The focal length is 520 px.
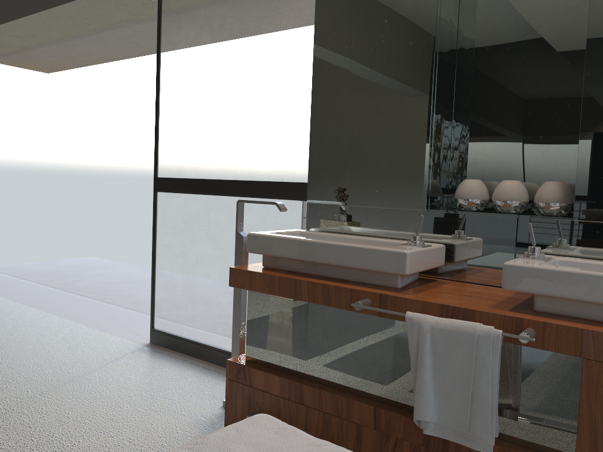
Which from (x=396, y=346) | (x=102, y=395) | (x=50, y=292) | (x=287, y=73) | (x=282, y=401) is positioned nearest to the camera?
(x=396, y=346)

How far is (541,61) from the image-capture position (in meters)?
2.10

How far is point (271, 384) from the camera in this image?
2094 millimetres

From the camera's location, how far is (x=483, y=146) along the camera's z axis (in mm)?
2245

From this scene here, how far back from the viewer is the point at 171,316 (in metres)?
8.53

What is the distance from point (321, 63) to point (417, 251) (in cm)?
110

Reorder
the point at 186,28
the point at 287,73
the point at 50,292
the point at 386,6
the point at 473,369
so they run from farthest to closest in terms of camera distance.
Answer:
the point at 186,28 → the point at 287,73 → the point at 50,292 → the point at 386,6 → the point at 473,369

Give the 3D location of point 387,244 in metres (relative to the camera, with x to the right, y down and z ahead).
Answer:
(0.35, 0.10, 2.16)

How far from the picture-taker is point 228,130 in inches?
221

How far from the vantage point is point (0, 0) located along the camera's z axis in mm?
4374

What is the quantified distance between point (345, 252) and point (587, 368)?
2.80ft

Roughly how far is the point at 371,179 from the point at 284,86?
326cm

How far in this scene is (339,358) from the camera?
1955mm

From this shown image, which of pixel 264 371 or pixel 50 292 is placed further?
pixel 50 292

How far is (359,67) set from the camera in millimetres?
2326

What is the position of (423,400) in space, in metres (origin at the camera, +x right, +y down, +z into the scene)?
(0.37, 0.55, 1.58)

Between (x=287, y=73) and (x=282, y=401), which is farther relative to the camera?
(x=287, y=73)

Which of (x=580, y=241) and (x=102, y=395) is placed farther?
(x=102, y=395)

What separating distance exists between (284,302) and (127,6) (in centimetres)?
280

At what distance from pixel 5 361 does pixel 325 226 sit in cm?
201

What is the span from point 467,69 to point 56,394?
2458 mm

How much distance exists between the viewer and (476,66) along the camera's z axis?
225cm

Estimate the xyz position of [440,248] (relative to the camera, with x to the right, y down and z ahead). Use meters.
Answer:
(0.54, 0.11, 2.03)
